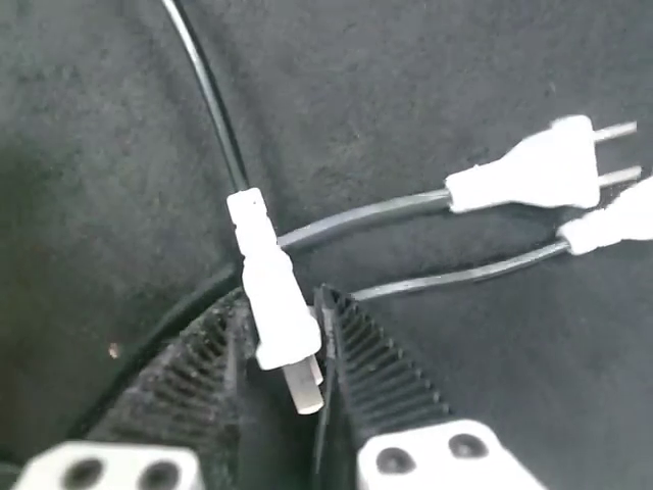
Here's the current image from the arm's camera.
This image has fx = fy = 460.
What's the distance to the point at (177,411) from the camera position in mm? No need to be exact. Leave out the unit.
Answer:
85
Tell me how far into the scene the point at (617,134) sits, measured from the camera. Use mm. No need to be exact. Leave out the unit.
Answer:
137
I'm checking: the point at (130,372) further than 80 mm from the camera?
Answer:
yes
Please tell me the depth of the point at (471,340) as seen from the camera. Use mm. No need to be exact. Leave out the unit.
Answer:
139
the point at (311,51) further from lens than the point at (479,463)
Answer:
yes
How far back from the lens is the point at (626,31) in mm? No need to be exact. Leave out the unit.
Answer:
133
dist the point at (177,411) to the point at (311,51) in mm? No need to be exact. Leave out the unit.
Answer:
92
